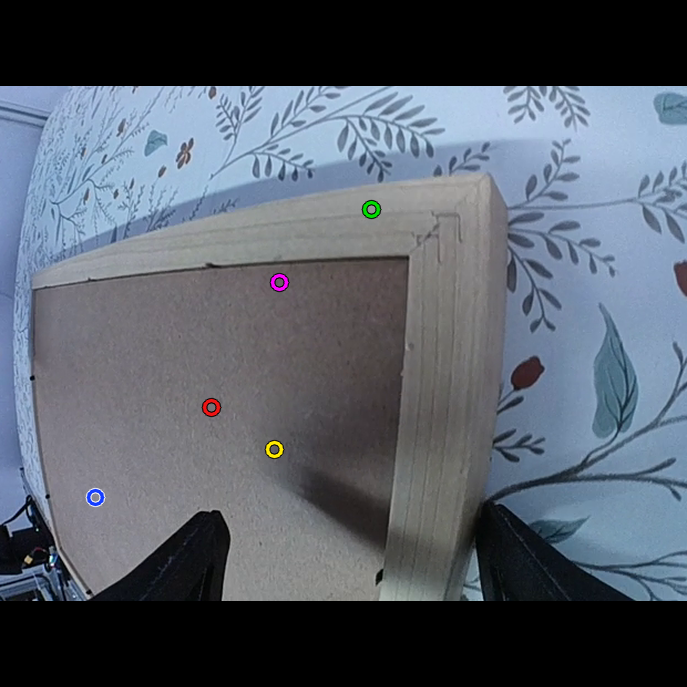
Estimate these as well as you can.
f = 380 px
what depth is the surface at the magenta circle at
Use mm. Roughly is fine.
Around 114 mm.
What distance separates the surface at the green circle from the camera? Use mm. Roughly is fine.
It's about 89 mm away.
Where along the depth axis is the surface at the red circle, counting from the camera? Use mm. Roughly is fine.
It's 136 mm away.
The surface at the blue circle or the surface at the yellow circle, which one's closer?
That would be the surface at the yellow circle.
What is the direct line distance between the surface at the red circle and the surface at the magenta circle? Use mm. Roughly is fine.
Roughly 57 mm.
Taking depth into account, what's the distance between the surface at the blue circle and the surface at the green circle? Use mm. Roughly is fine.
About 276 mm, straight-line.
